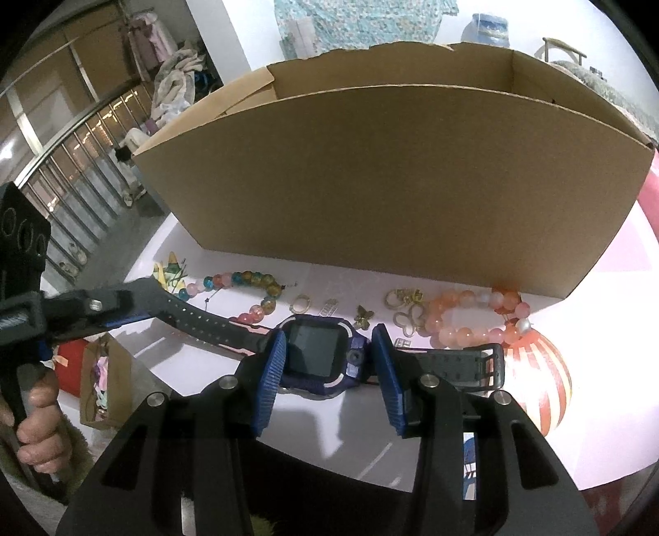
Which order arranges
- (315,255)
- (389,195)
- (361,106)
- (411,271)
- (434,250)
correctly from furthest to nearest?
(315,255), (411,271), (434,250), (389,195), (361,106)

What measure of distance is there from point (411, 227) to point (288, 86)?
264 mm

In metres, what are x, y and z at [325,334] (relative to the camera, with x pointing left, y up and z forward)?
(0.001, -0.032, 0.129)

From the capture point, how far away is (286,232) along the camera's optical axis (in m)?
0.15

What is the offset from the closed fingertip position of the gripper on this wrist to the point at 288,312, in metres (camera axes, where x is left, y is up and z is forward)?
(0.026, 0.011, 0.030)

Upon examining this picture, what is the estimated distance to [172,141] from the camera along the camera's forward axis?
0.349 ft

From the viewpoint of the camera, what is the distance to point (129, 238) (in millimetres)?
1325

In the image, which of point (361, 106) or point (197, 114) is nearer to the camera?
point (361, 106)

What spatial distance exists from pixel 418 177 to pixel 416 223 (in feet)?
0.09

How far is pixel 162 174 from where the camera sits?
0.14m

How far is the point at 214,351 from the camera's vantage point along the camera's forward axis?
0.16 metres

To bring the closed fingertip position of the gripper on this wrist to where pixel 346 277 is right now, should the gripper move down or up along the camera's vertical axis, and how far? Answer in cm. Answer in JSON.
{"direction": "up", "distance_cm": 3.3}

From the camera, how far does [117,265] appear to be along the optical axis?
1.20 metres

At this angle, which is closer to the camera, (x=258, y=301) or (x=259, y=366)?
(x=259, y=366)

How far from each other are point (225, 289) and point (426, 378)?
0.516 feet

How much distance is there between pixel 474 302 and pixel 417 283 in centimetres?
3.7

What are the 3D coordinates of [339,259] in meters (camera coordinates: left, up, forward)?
(-0.008, 0.008, 0.159)

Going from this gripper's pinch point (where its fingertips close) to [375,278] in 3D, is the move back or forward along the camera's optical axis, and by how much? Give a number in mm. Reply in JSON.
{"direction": "forward", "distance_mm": 27}

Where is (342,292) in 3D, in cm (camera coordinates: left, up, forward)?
(-1.0, -1.3, 15.7)

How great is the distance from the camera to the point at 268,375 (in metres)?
0.08

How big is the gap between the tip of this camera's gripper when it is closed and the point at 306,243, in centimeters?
6.1

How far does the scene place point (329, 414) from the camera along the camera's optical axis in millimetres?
117

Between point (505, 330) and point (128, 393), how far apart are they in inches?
44.42

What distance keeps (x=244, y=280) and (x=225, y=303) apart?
22mm

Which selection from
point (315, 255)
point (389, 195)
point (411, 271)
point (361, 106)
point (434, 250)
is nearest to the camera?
point (361, 106)

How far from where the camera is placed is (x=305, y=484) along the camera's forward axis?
9.7cm

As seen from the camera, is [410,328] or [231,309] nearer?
[410,328]
